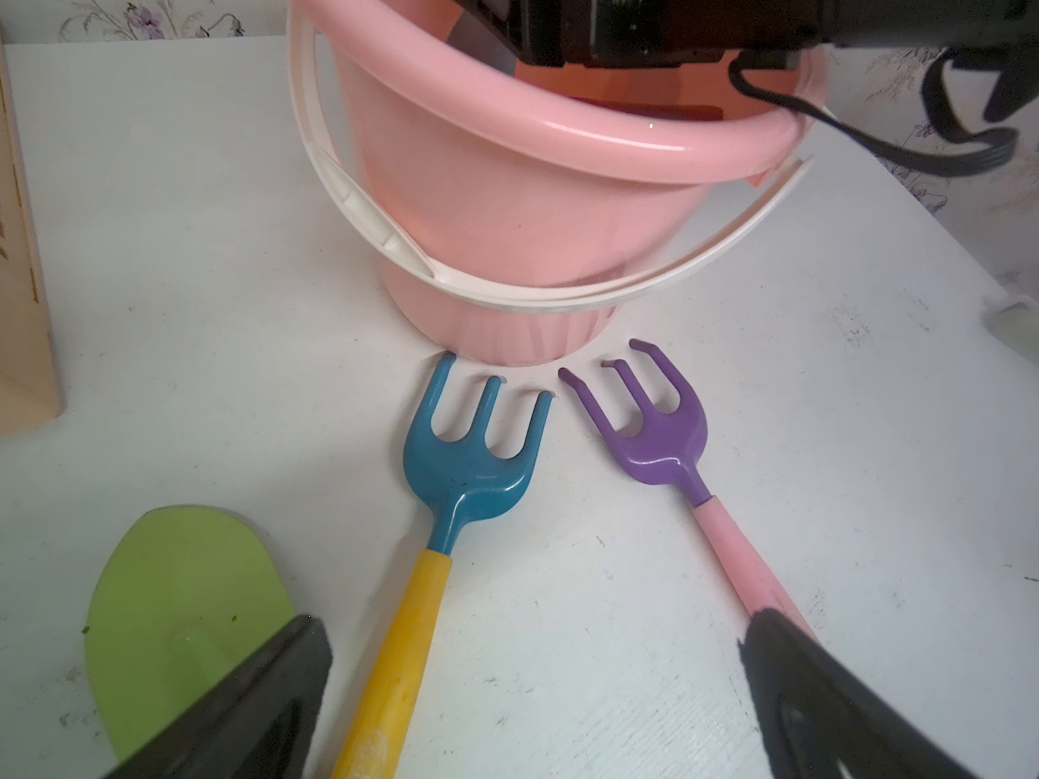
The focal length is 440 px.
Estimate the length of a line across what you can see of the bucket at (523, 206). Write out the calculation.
Real span ~ 17.7 cm
Opposite edges: (307, 150), (742, 235)
Span in the image = sqrt((742 - 307)**2 + (235 - 150)**2) = 443 px
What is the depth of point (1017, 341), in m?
0.441
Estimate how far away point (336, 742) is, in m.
0.190
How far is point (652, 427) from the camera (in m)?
0.278
